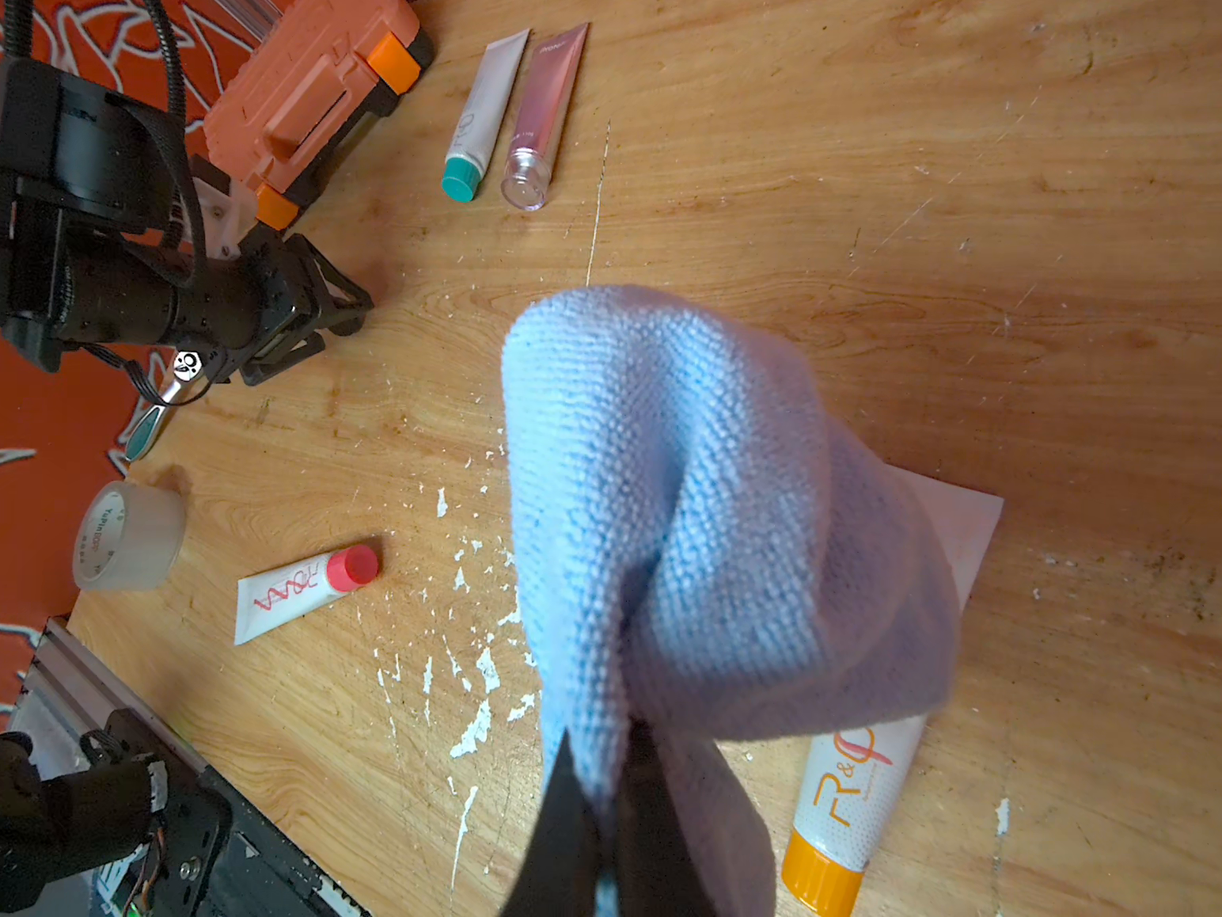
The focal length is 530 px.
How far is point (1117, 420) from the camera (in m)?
0.22
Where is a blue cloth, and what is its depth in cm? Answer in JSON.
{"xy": [748, 483], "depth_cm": 8.2}
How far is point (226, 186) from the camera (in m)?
0.41
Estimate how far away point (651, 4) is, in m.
0.42
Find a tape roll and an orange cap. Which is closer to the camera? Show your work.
Tape roll: pixel (136, 519), depth ≈ 49.3 cm
Orange cap: pixel (817, 879), depth ≈ 20.4 cm
Compare the depths: 20.4 < 49.3
Closer: orange cap
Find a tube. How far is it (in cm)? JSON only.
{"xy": [468, 156], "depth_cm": 43.0}
